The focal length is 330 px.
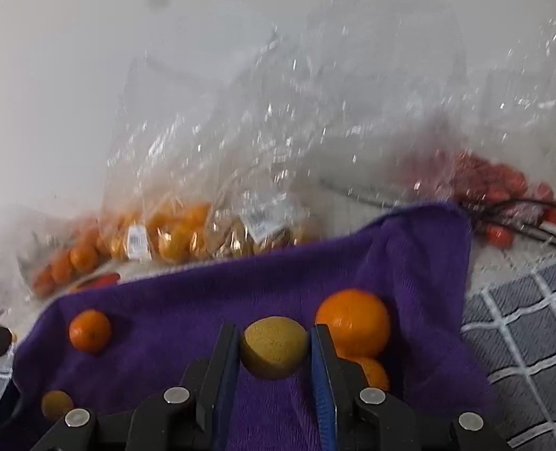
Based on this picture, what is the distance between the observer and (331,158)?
241 mm

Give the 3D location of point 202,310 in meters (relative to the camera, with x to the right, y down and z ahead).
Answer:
(-0.060, 0.067, 0.250)

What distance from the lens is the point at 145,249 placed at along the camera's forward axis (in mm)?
344

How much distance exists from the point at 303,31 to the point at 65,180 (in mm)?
405

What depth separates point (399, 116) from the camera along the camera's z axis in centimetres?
19.9

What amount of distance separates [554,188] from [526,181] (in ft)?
0.130

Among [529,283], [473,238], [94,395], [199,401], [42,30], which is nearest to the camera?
[199,401]

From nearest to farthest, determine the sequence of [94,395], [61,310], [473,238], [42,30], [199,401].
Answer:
[199,401] < [94,395] < [473,238] < [61,310] < [42,30]

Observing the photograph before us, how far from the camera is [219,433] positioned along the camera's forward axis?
2.54 inches

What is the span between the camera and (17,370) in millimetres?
203

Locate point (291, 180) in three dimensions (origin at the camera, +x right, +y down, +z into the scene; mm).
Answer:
(11, -36, 259)

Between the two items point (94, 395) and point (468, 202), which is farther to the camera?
point (468, 202)

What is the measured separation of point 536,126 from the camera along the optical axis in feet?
0.772

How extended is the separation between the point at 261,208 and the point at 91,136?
0.956 feet

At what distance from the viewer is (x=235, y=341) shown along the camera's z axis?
10.4 centimetres

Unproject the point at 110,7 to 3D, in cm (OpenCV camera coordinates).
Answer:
(-20.4, -27.6, 30.2)

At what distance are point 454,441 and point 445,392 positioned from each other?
66 millimetres

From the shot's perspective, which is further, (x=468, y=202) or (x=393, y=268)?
(x=468, y=202)

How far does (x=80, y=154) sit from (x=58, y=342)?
281 millimetres

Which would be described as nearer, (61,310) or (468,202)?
(468,202)

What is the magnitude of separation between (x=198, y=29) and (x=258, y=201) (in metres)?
0.219

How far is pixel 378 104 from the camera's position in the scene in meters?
0.201

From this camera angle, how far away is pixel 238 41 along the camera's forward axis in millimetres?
323
